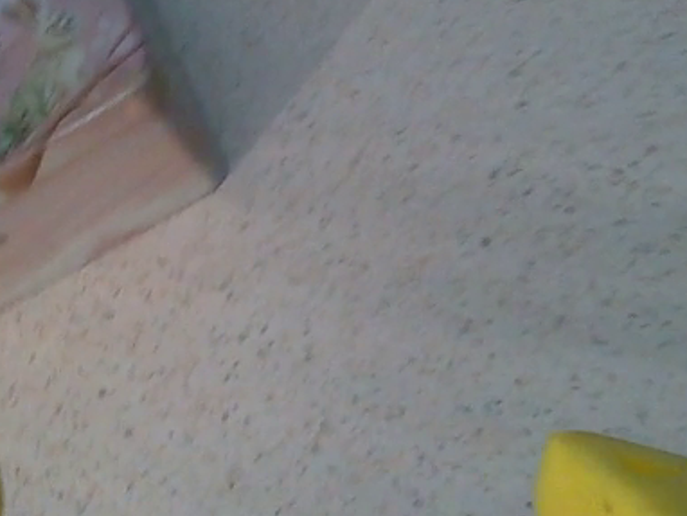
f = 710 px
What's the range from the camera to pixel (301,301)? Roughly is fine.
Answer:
approximately 31 centimeters
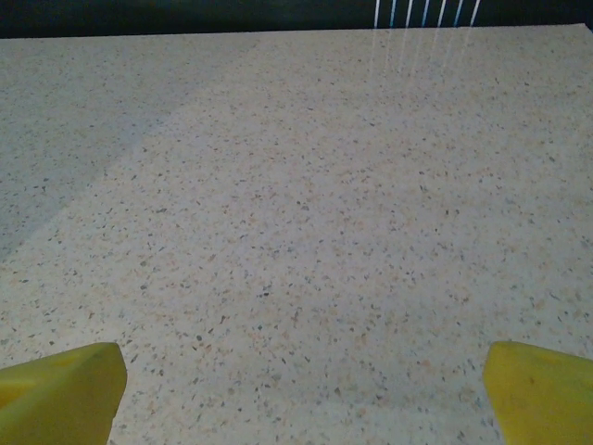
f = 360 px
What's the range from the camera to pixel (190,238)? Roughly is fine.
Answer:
approximately 24 centimeters
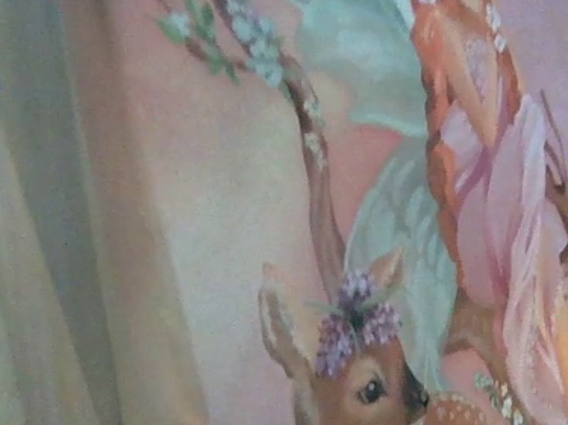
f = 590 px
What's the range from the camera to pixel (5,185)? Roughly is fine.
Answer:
approximately 14 centimeters
